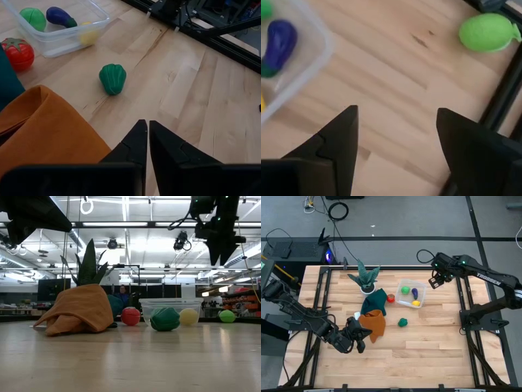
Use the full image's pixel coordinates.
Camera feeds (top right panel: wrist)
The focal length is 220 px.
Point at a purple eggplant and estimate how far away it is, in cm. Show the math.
Location: (277, 46)
Endpoints: (272, 77), (285, 20)
Size in the image = sqrt((285 - 272)^2 + (77 - 20)^2) = 58 px
Physical size: about 7.1 cm
Distance from the camera = focal length * physical size / size in the image = 220 * 7.1 / 58 = 26.9 cm
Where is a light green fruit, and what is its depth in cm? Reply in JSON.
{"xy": [486, 32], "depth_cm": 27.9}
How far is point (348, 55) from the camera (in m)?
0.300
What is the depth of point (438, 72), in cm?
31.5
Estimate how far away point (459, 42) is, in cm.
31.9
